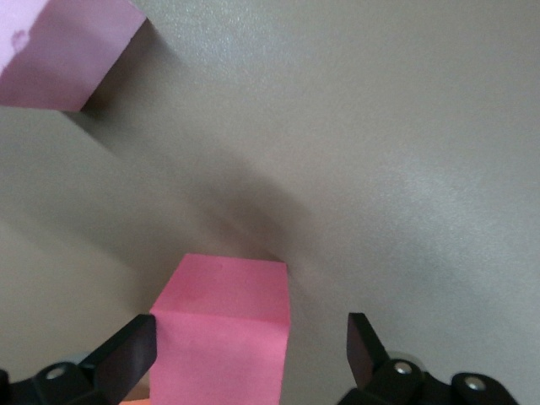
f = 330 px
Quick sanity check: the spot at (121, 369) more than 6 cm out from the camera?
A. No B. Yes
B.

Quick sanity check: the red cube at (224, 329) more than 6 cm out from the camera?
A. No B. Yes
B.

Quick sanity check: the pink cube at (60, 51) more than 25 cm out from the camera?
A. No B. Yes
A.

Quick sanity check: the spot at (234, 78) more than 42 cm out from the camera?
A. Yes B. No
B.

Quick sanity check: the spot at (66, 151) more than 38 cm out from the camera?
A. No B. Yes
A.

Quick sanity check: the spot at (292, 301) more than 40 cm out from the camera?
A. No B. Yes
A.

